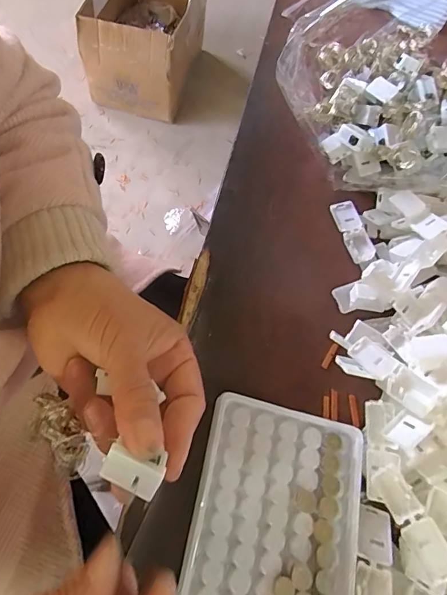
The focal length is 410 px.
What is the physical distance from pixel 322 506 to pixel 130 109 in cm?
122.6

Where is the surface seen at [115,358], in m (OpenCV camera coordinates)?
(-0.056, 0.029, 0.215)

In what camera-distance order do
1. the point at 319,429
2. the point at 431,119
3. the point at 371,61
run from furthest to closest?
the point at 371,61, the point at 431,119, the point at 319,429

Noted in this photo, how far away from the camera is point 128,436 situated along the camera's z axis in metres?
0.197

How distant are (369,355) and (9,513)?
282mm

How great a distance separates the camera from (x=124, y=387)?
0.679 ft

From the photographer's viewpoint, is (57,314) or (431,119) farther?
(431,119)

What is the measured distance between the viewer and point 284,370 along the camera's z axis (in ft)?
1.058

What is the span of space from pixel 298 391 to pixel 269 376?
0.023 metres

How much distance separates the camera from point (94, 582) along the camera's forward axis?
0.584 feet

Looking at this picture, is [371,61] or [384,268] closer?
[384,268]

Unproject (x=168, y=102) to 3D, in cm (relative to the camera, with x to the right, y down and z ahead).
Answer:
(-15.9, -56.7, 108.7)

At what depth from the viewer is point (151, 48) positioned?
96.1 centimetres

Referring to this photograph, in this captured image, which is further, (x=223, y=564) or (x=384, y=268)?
(x=384, y=268)

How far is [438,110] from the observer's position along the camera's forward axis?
335mm

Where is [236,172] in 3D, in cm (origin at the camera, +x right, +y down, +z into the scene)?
(1.1, -11.8, 36.5)

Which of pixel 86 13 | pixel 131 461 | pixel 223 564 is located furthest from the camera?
pixel 86 13

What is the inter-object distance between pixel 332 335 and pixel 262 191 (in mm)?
138

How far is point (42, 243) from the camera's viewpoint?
0.244 m

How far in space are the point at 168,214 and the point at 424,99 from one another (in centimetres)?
86.0

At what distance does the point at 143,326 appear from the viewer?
0.783 ft

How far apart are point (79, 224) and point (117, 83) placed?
103.5 cm

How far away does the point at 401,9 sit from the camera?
0.431 m
